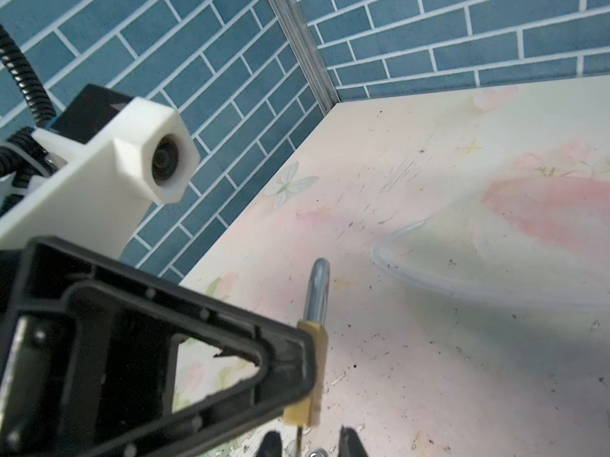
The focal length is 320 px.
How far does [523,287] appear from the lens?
0.26 m

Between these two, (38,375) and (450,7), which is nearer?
(38,375)

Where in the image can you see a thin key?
(299, 440)

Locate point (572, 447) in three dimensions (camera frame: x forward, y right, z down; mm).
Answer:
(183, 161, 124)

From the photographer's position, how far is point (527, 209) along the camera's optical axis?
0.31 meters

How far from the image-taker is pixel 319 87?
71.3 centimetres

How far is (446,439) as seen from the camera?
215mm

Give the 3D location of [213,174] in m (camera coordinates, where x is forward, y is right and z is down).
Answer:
(0.619, -0.170, -0.092)

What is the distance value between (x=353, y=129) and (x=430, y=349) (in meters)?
0.41

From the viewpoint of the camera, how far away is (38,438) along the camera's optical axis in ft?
0.23

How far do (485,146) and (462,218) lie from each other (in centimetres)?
10.9

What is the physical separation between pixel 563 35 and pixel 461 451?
17.70 inches

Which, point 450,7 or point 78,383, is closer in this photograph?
point 78,383

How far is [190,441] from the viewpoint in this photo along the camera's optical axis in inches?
2.90

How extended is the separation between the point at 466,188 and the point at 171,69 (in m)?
0.47

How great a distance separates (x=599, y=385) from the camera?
0.20 metres

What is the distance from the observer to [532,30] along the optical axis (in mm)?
420
